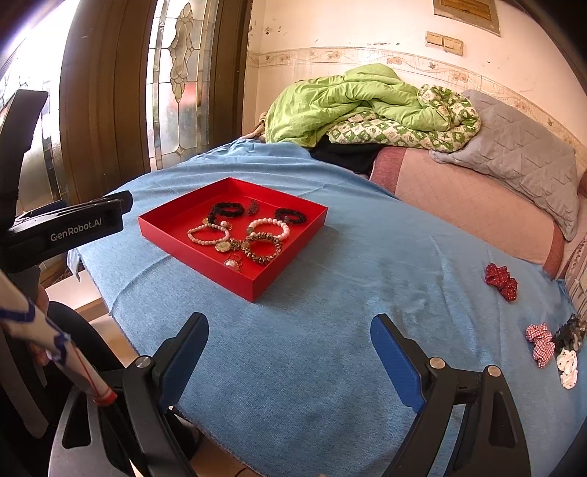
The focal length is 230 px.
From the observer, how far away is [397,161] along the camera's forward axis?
2.059 ft

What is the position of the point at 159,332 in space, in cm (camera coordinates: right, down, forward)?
(-14.1, 8.6, 20.3)

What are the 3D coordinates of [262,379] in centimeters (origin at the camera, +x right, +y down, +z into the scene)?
(-2.4, 11.3, 17.8)

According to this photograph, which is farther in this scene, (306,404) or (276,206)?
(276,206)

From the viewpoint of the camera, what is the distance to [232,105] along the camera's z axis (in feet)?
3.494

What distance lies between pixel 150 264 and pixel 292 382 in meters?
0.245

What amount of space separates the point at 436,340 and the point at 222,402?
25.0 centimetres

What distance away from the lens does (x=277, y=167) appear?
62.8 cm

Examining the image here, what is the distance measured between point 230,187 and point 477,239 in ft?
2.266

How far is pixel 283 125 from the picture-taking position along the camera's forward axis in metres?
0.751

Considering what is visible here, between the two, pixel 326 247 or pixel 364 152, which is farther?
pixel 364 152

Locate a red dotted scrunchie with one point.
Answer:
[502,279]

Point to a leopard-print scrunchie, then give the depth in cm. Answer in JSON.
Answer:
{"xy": [264, 250], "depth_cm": 32.5}

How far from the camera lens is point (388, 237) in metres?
0.414

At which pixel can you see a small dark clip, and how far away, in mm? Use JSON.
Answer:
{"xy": [252, 207], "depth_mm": 422}

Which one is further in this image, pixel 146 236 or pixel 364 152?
pixel 364 152

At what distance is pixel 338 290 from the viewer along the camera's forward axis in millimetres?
282

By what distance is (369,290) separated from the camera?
11.35 inches

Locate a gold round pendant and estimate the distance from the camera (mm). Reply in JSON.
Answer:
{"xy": [222, 244], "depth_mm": 319}

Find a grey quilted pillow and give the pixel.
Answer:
[524,154]

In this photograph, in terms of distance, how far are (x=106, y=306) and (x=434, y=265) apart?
53.6cm

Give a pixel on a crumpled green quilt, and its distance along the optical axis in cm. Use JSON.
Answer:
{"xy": [349, 98], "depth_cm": 65.5}

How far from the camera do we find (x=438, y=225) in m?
0.503
